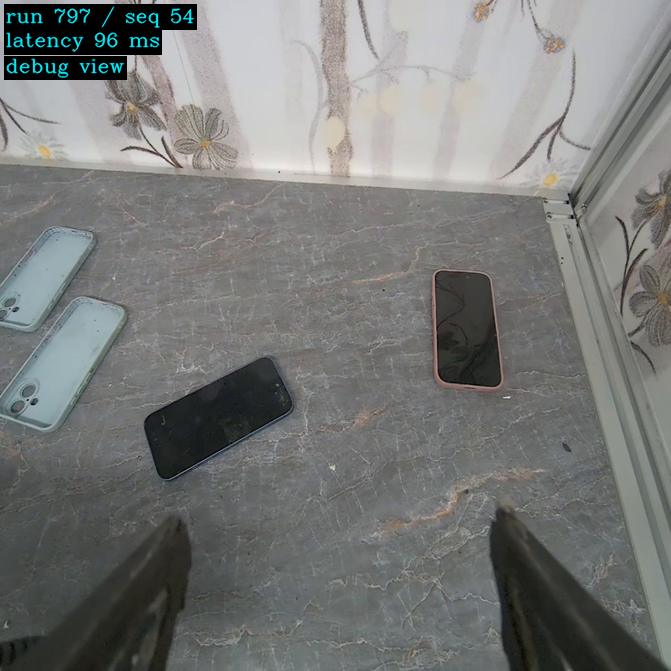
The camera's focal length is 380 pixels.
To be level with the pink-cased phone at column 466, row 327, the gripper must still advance 33.3 cm.
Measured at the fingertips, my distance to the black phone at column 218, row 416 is 33.2 cm.
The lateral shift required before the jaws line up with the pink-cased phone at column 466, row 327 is 15.8 cm to the right.
